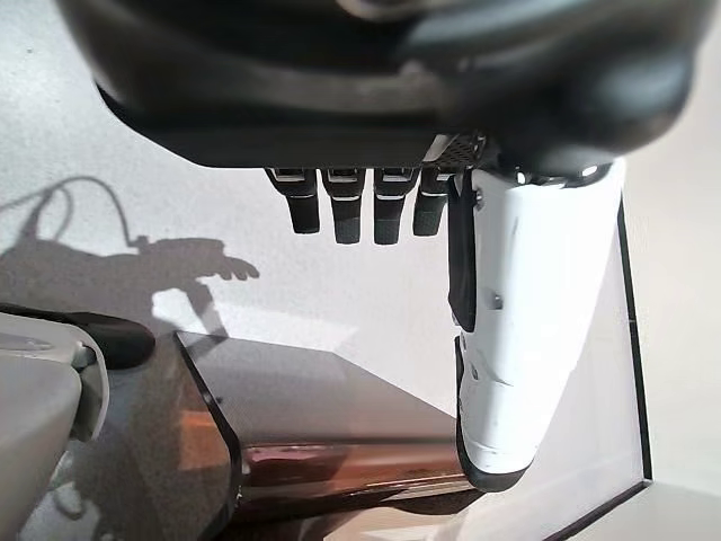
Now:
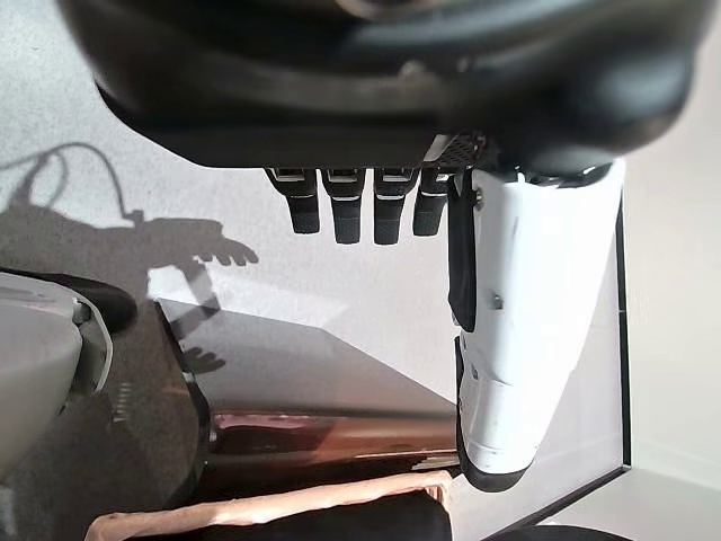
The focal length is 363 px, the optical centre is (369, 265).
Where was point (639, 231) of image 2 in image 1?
[642, 239]
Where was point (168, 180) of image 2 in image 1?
[172, 208]
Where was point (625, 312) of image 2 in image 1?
[635, 322]
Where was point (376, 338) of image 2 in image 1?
[384, 358]
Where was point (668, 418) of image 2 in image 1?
[687, 429]
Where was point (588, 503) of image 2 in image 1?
[608, 520]
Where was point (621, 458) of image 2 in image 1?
[641, 472]
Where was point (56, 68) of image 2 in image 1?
[62, 104]
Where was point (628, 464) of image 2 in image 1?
[648, 478]
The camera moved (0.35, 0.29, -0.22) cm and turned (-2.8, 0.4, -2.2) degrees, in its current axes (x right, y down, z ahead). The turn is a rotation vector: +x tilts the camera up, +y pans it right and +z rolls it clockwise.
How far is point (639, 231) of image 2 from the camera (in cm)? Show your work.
Match in image 1: (642, 239)
Lens distortion: small
Without the rotation = (642, 239) rotated by (2.8, -0.4, 2.2) degrees = (640, 232)
Shift in x = 640 − 639 = 1 px, too small to triangulate
Depth by eye ≈ 145.4 cm
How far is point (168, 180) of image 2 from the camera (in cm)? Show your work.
Match in image 1: (172, 208)
Lens distortion: small
Without the rotation = (172, 208) rotated by (2.8, -0.4, 2.2) degrees = (170, 182)
Shift in x = 170 − 168 = 2 px, too small to triangulate
Depth by eye ≈ 52.8 cm
